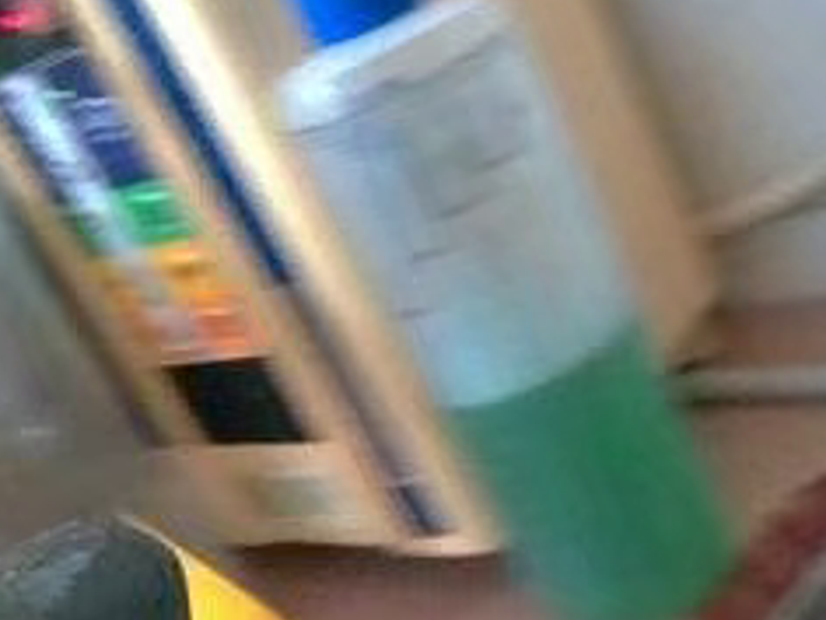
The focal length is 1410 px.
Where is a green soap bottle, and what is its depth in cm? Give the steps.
Pixel: (428, 127)
Endpoints: (391, 307), (596, 201)
Span in pixels = √((596 - 391)² + (307 - 201)²) = 231 px
Physical span ≈ 5.7 cm
Depth = focal length · physical span / span in pixels = 1410 · 5.7 / 231 = 34.8 cm
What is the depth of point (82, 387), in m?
0.407
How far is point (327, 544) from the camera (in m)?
0.502
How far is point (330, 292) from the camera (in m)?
0.379
